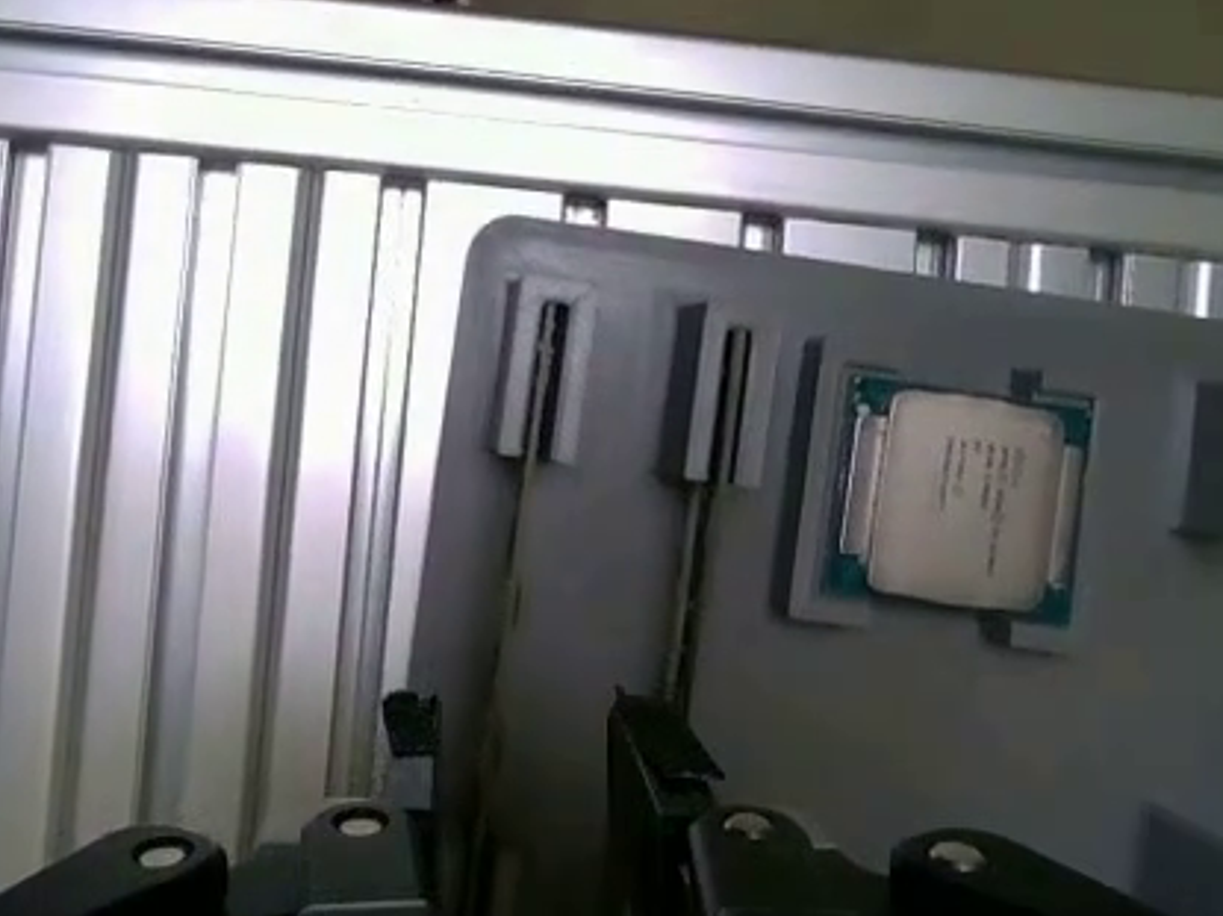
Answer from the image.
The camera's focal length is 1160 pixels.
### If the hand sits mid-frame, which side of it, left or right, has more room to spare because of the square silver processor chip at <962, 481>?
left

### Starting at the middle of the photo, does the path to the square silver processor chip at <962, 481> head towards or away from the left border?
away from

